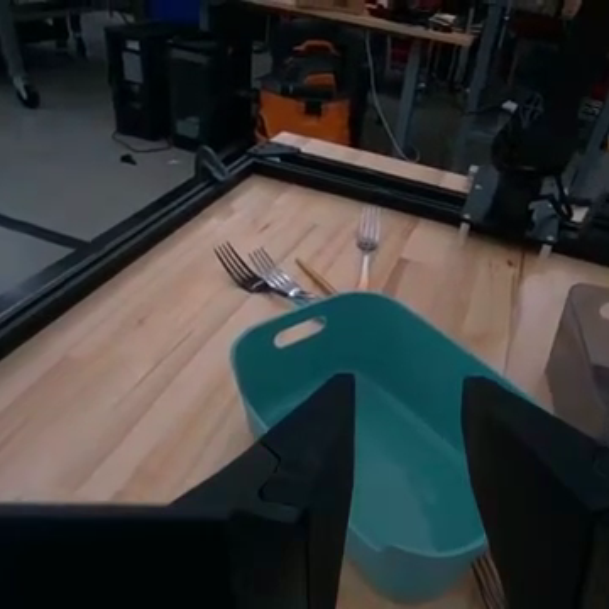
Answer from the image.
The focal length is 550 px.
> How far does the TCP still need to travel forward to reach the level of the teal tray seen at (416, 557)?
12.9 cm
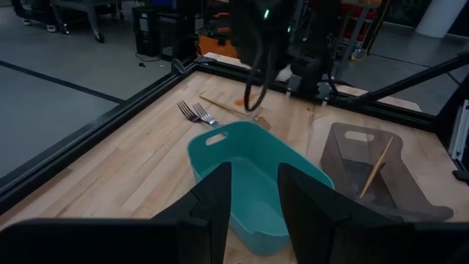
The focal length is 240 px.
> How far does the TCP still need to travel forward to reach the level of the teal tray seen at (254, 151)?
33.0 cm
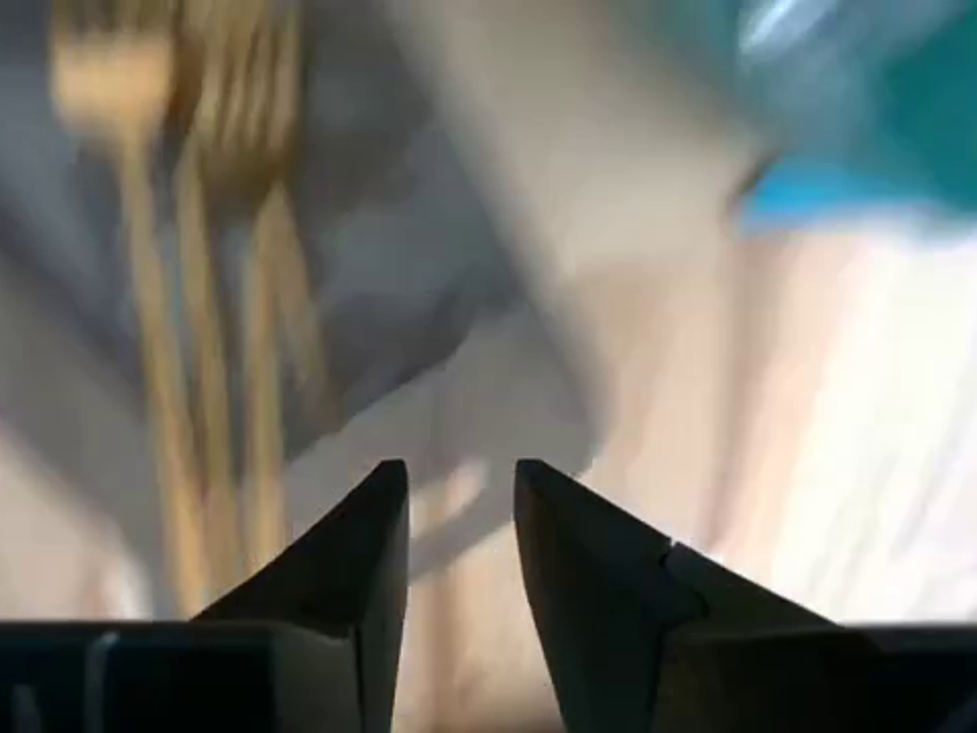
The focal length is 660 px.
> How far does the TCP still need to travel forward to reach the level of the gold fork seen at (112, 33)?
7.0 cm
